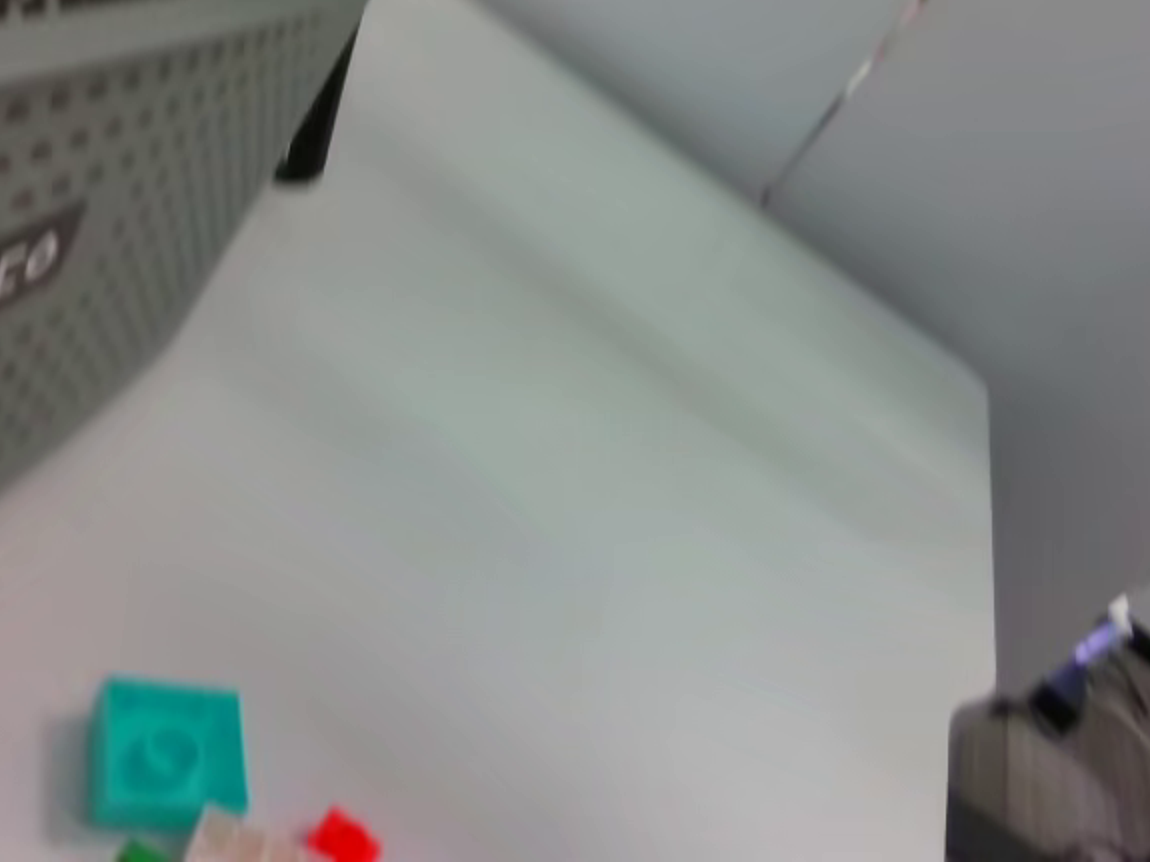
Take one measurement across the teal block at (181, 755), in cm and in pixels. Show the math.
True size ≈ 3.2 cm
Endpoints: (93, 753), (243, 758)
Size in pixels = √((243 - 93)² + (758 - 753)²) = 150 px
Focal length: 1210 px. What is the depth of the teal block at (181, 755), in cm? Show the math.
Depth = focal length · true size / size in pixels = 1210 · 3.2 / 150 = 25.8 cm
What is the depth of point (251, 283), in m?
0.440
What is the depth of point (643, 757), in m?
0.366
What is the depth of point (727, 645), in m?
0.434
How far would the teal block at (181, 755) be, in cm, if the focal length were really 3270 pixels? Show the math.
Depth = focal length · true size / size in pixels = 3270 · 3.2 / 150 = 69.8 cm
